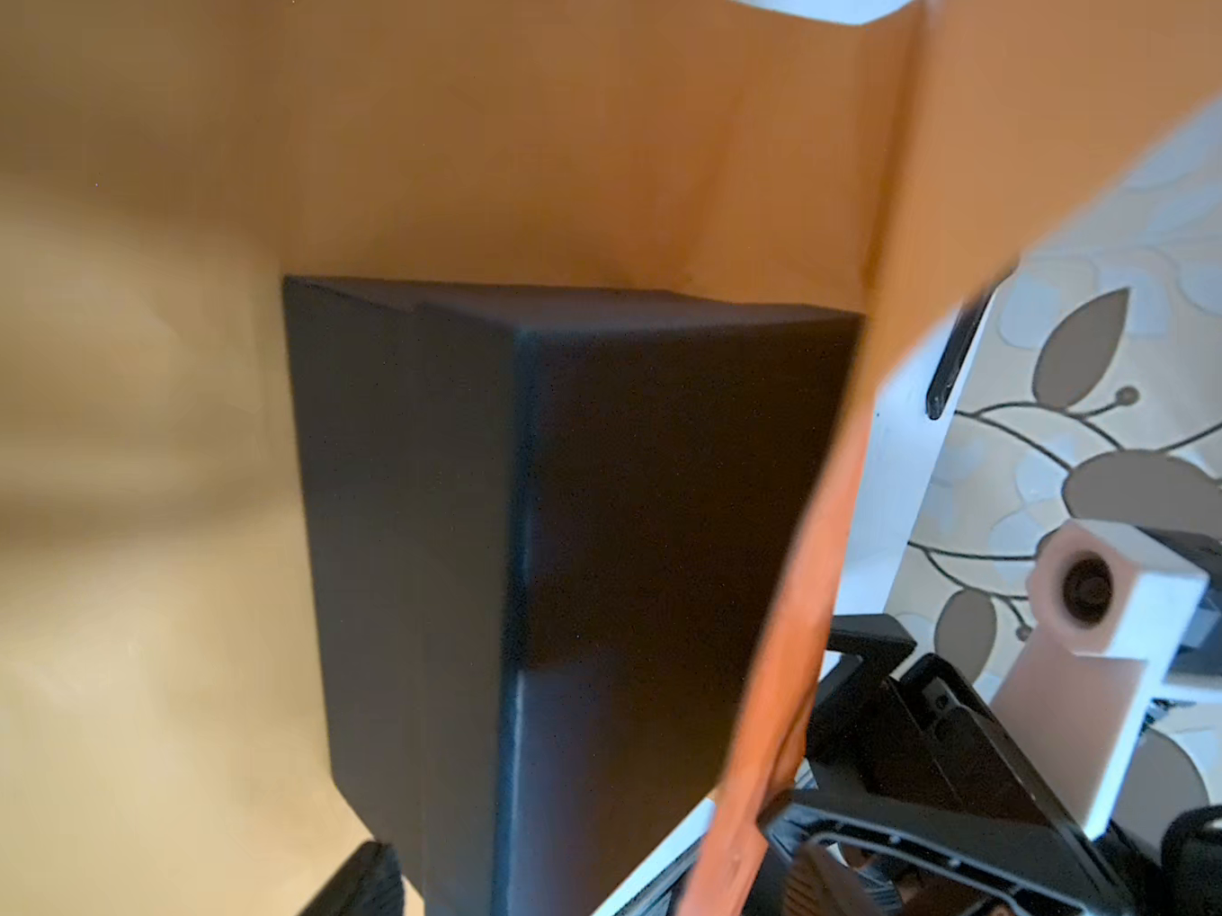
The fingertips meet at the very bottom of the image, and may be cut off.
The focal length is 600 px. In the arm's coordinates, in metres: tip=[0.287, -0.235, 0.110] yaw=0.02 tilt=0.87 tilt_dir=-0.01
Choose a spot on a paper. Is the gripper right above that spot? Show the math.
Paper: pixel (16, 467)
Going straight down, the gripper lands at: (480, 779)
Gap right in the image ≈ -0.037 m
Gap up in the image ≈ 0.054 m
Image right, in the arm's axes = (cos(yaw), sin(yaw)) = (cos(0.02), sin(0.02)) = (1.000, 0.020)
Image up, in the arm's axes = (-sin(yaw), cos(yaw)) = (-0.020, 1.000)
Move = gap right × image right + gap up × image up = -0.037 × (1.000, 0.020) + 0.054 × (-0.020, 1.000) = (-0.038, 0.053) m
Target = tip + move = (0.287, -0.235) + (-0.038, 0.053) = (0.249, -0.182) m
Distance to move = √((-0.038)² + 0.053²) = 0.065 m
Lined up (within 0.02 m)? 0.065 ≥ 0.02, so no
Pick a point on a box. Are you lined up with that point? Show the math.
Box: pixel (578, 560)
Going straight down, the gripper lands at: (480, 779)
Gap right in the image ≈ 0.017 m
Gap up in the image ≈ 0.040 m
Image right, in the arm's axes = (cos(yaw), sin(yaw)) = (cos(0.02), sin(0.02)) = (1.000, 0.020)
Image up, in the arm's axes = (-sin(yaw), cos(yaw)) = (-0.020, 1.000)
Move = gap right × image right + gap up × image up = 0.017 × (1.000, 0.020) + 0.040 × (-0.020, 1.000) = (0.016, 0.040) m
Target = tip + move = (0.287, -0.235) + (0.016, 0.040) = (0.303, -0.195) m
Distance to move = √(0.016² + 0.040²) = 0.043 m
Lined up (within 0.02 m)? 0.043 ≥ 0.02, so no
